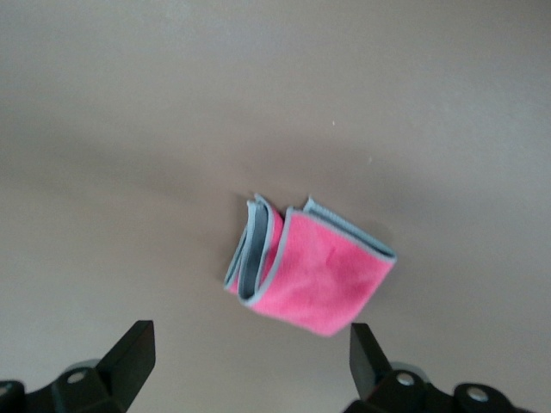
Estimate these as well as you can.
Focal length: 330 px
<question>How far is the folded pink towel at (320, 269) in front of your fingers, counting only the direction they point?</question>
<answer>16.7 centimetres.</answer>
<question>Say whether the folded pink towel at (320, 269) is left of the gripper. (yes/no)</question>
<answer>No.</answer>
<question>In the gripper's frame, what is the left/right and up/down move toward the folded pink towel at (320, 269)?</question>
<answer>Right by 5.5 centimetres, down by 2.2 centimetres.</answer>
